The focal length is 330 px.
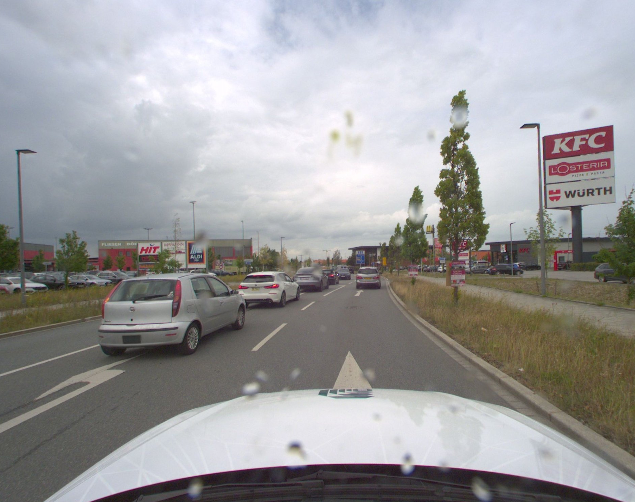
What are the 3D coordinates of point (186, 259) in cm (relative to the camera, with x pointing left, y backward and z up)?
(1330, -3496, -95)

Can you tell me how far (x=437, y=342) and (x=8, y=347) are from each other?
9467mm

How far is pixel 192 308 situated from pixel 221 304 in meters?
1.25

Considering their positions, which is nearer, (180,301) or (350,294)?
(180,301)

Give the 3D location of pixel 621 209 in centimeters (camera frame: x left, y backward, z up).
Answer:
(-1341, -1357, 179)

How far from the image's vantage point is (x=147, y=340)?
577 centimetres

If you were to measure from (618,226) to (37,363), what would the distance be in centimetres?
1988

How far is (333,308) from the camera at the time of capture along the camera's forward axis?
12.4m

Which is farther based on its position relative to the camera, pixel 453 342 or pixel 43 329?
pixel 43 329

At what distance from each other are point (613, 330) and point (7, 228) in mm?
31021

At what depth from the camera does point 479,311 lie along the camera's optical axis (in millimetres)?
9291

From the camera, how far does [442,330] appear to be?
7209 mm

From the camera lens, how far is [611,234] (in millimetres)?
13953

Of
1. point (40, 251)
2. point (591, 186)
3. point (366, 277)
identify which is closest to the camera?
point (366, 277)

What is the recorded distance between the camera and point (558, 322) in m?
6.80

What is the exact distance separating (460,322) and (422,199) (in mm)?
15606

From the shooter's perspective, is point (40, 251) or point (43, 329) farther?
point (40, 251)

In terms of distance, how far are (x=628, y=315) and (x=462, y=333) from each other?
5025mm

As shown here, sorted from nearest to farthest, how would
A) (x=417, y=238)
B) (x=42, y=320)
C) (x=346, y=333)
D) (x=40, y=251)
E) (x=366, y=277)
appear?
(x=346, y=333), (x=42, y=320), (x=417, y=238), (x=366, y=277), (x=40, y=251)

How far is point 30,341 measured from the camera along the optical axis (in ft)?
28.3

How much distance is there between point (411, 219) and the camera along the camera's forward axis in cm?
2141

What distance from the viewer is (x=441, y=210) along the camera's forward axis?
11.0 m

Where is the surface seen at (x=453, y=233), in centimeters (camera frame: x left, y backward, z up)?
(-448, -1053, 55)
